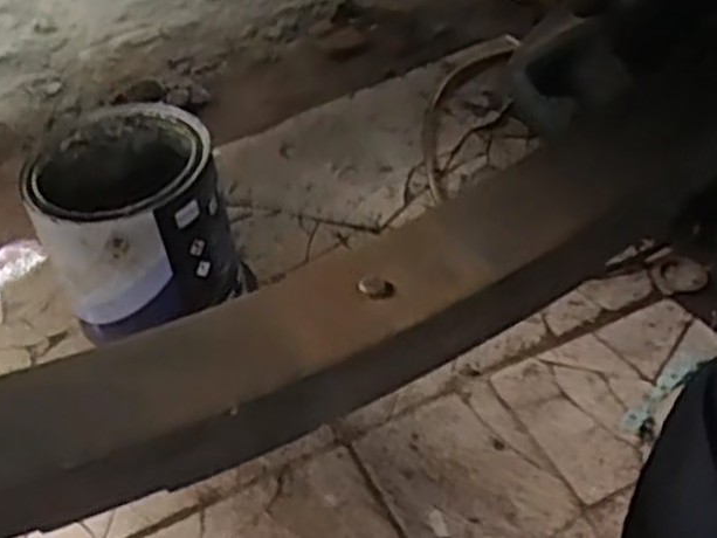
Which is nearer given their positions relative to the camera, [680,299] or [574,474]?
[574,474]

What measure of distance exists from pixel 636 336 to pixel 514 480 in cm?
16.8

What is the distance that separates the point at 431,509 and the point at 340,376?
0.257 metres

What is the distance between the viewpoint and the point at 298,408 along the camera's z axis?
408 millimetres

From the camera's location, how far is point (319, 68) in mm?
1012

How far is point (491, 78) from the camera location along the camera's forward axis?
3.161 feet

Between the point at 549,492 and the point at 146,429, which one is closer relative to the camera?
the point at 146,429

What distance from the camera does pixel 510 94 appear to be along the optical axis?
3.074ft

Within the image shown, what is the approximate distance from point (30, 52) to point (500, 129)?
0.584 m

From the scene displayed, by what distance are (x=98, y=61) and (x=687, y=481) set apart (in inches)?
33.69

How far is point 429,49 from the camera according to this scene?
3.373 feet

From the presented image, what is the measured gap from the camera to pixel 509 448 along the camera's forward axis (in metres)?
0.664

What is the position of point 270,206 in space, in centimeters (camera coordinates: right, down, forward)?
(-8.4, -6.0, 86.2)

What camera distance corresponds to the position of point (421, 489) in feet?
2.114

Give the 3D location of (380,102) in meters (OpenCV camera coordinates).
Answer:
(0.024, -0.177, 0.962)

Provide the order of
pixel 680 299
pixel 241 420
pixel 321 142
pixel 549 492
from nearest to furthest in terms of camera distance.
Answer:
pixel 241 420 < pixel 549 492 < pixel 680 299 < pixel 321 142

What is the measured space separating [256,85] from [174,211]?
376mm

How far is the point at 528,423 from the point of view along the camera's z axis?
2.218 feet

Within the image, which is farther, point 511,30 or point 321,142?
point 511,30

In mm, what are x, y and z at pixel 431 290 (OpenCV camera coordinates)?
(35, 11, 442)

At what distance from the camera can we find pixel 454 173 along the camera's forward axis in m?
0.877

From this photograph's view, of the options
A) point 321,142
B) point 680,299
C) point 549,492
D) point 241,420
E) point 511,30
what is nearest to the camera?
point 241,420

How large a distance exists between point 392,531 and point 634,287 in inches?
11.85
